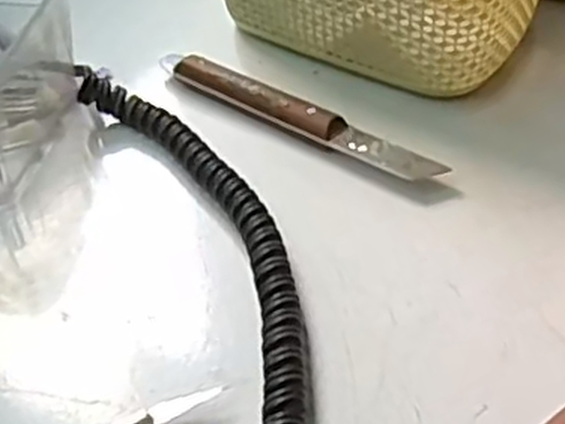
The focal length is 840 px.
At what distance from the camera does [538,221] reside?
1.118ft

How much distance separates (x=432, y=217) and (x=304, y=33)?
0.395ft

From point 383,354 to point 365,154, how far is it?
0.316ft

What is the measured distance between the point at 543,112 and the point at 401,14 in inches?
3.19

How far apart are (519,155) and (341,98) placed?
0.091 m

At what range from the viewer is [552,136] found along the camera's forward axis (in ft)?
1.207

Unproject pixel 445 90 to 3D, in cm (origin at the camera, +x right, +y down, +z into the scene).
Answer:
(7.6, -5.6, 38.5)

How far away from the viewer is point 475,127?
375mm

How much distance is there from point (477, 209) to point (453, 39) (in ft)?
0.253

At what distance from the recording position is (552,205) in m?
0.346

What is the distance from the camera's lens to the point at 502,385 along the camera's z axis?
286mm

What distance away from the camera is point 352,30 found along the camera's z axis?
1.272 feet

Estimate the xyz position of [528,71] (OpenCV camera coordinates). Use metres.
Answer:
(0.123, -0.070, 0.409)

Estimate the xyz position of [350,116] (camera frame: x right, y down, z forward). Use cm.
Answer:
(3.2, -4.4, 38.5)

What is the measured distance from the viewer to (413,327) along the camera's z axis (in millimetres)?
305

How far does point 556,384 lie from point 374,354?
0.062 m

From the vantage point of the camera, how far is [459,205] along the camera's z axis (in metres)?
0.348

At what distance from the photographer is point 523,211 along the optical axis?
1.131 ft
